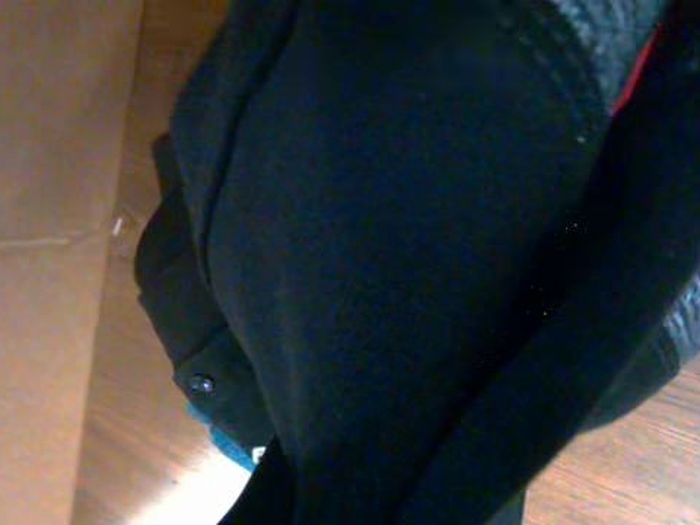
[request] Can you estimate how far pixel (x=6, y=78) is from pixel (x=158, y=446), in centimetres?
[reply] Approx. 33.1 cm.
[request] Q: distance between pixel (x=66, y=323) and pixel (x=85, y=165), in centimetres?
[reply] Approx. 14.3 cm.
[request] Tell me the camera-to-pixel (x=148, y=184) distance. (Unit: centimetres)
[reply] Approx. 41.1 cm.
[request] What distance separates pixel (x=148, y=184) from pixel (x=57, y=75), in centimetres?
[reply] Approx. 10.6 cm.
